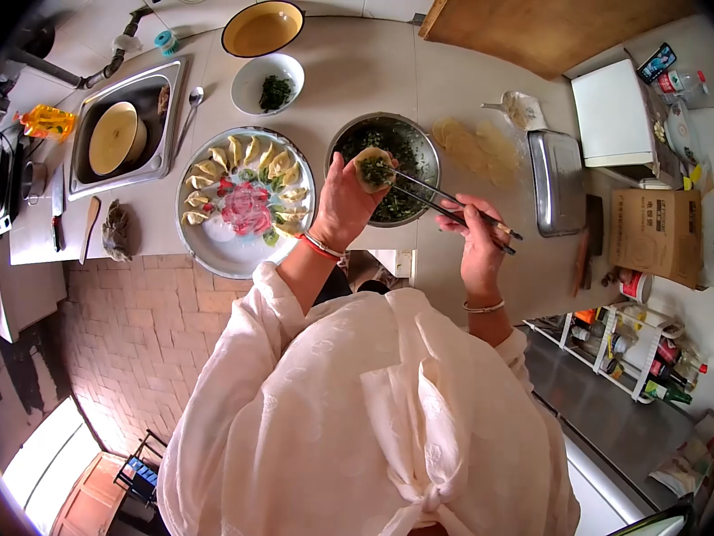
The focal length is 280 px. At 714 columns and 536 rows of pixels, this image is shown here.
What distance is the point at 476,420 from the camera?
0.190 meters

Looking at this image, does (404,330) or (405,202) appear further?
(405,202)

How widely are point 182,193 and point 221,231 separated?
0.432ft

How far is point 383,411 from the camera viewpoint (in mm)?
182

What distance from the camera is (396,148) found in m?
0.535

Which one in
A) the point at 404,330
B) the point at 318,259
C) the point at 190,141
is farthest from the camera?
the point at 190,141

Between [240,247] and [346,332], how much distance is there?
394mm

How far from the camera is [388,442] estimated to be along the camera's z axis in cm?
16.2

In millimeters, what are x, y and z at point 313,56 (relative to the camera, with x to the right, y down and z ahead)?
(-109, -502, 506)

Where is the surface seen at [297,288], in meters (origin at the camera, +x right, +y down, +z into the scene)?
(-0.080, 0.027, 0.365)

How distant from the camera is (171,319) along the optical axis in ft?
4.286

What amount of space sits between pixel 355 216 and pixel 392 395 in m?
0.257

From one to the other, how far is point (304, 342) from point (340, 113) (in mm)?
473

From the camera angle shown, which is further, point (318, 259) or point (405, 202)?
point (405, 202)

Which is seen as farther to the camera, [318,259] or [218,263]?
[218,263]

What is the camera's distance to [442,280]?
0.589 meters

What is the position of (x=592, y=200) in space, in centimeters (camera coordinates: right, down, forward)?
(72.5, -21.3, 59.6)

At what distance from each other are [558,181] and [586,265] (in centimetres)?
30.6

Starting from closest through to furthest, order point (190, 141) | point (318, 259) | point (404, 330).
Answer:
point (404, 330) → point (318, 259) → point (190, 141)

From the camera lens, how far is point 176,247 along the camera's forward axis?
1.713 ft

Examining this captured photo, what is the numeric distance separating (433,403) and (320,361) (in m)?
0.100

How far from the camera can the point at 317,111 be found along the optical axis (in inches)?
20.10

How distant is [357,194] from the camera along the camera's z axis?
0.396m
